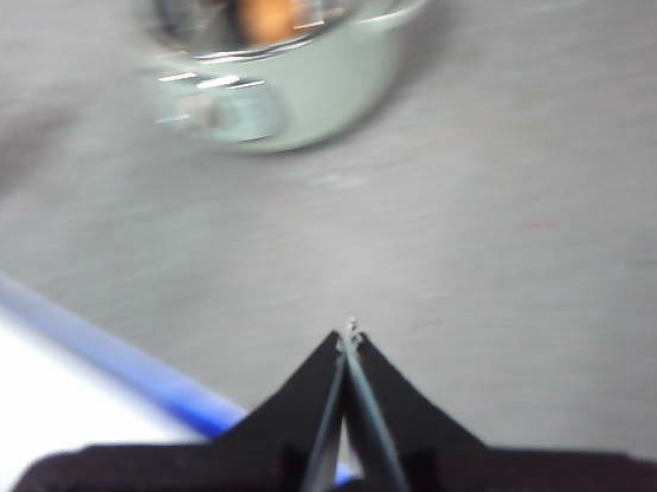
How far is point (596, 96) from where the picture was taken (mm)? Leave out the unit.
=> 508
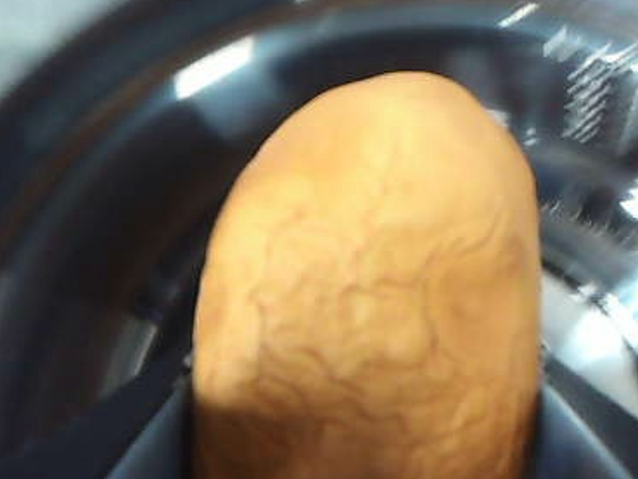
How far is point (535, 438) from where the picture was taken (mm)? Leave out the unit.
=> 115
